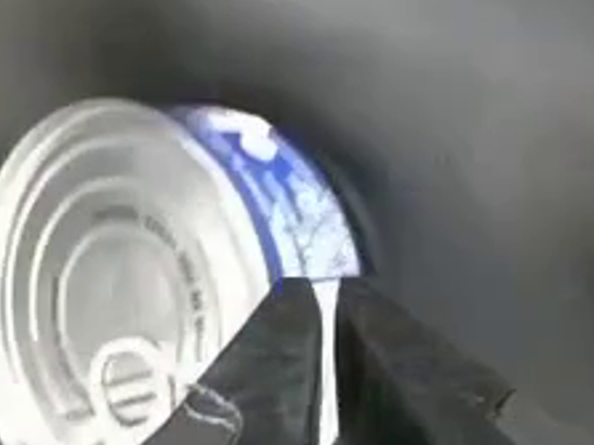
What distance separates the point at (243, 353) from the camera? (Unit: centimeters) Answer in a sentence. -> The distance from the camera to the point at (243, 353) is 8.2 centimeters.
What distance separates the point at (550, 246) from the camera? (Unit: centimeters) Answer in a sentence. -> The distance from the camera to the point at (550, 246) is 15.5 centimeters.
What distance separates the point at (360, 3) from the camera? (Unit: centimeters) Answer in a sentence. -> The distance from the camera to the point at (360, 3) is 17.4 centimeters.
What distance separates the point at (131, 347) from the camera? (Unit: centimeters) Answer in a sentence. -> The distance from the camera to the point at (131, 347) is 16.6 centimeters.
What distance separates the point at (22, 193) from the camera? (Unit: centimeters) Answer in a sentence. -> The distance from the camera to the point at (22, 193) is 18.2 centimeters.
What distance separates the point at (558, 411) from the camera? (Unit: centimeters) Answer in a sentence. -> The distance from the camera to the point at (558, 411) is 15.6 centimeters.
